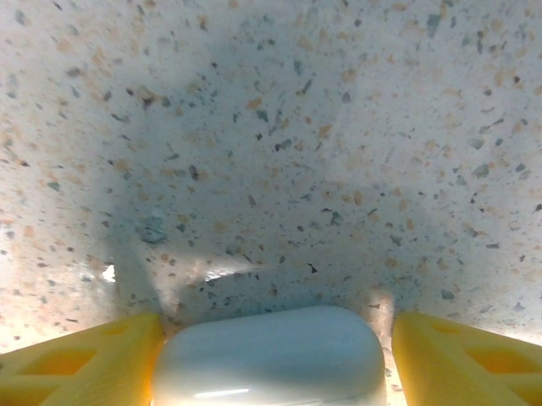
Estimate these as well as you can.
[INFO] the surface at [467, 139] distance from the white case at [267, 355]: 7 centimetres.
[INFO] the surface at [243, 88] distance from the surface at [340, 67]: 2 centimetres.
[INFO] the surface at [281, 367] distance from the surface at [312, 293]: 2 centimetres.
